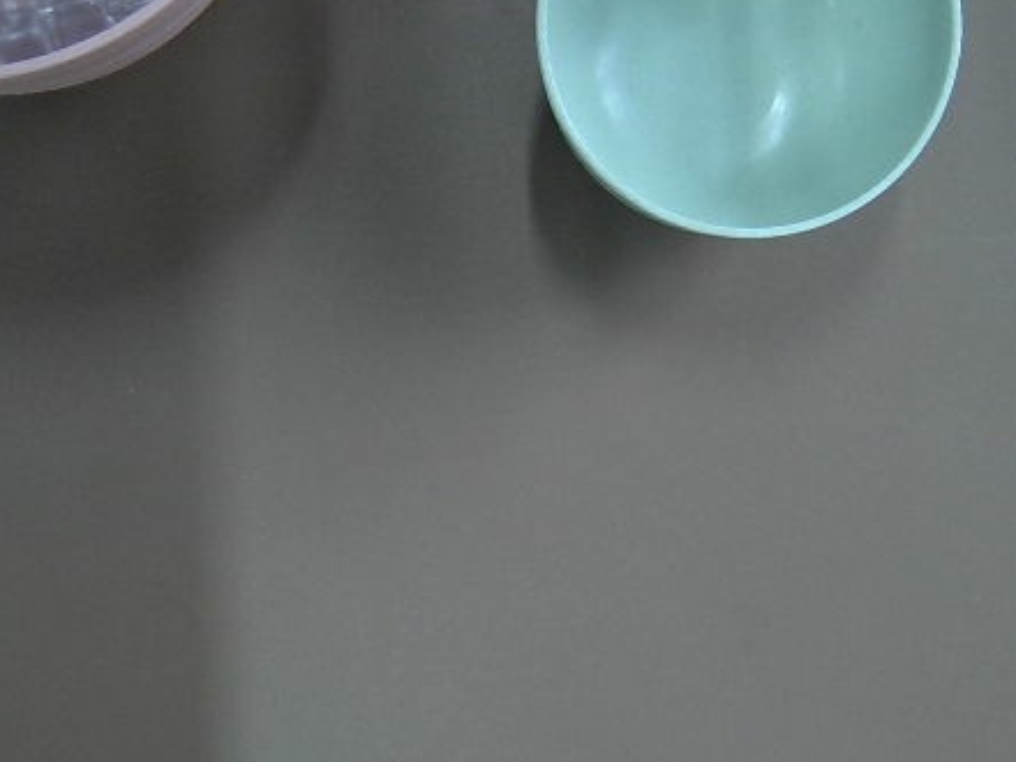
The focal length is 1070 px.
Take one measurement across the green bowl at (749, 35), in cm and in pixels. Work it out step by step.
Real size ≈ 13.2 cm
Edge pixels: (541, 56), (957, 56)
Apparent size = 957 - 541 = 416 px
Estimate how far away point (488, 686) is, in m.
0.393
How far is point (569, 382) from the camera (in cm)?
39.3
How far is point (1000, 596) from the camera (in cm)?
40.0
